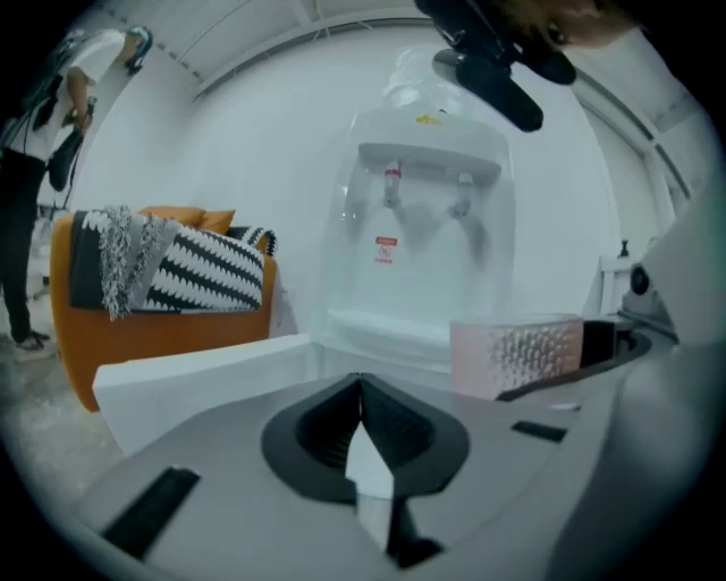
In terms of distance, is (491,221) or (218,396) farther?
(491,221)

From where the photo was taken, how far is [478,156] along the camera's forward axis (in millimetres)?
199

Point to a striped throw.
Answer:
(171, 285)

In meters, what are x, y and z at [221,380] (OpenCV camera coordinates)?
(-0.168, 0.105, 0.156)

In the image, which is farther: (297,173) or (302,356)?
(297,173)

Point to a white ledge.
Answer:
(205,369)

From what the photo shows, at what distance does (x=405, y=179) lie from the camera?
0.259 metres

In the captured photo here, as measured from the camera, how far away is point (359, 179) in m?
0.258

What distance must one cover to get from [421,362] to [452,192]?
282mm

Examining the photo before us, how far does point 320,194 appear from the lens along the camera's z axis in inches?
22.94

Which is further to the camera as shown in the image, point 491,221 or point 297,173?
point 297,173

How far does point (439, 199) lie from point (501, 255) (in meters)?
0.136

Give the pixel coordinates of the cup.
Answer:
(516, 355)

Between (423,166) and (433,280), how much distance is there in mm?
197

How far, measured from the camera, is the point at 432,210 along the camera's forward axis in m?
0.258

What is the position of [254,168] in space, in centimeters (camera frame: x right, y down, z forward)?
(-54.0, -61.4, 65.8)

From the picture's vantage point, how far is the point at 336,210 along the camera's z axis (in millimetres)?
257

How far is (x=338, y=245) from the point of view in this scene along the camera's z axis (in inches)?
10.37

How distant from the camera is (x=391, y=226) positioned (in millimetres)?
270

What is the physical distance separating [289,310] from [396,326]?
507 millimetres

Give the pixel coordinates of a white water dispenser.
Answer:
(425,228)
